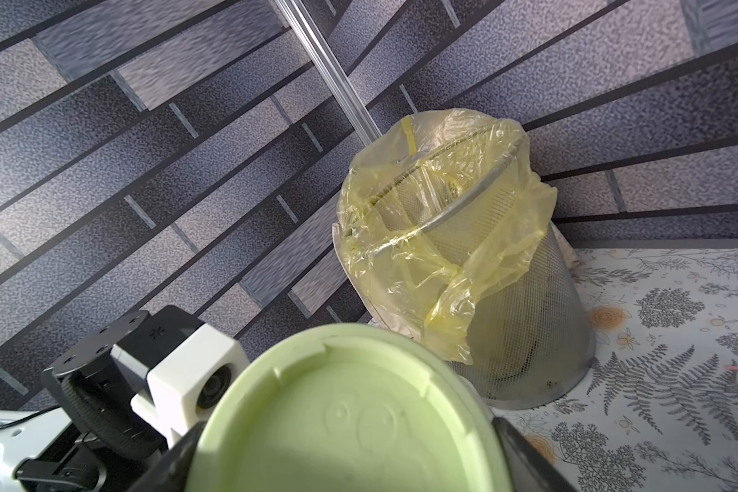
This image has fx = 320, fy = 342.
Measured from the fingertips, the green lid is 0.9 cm away.
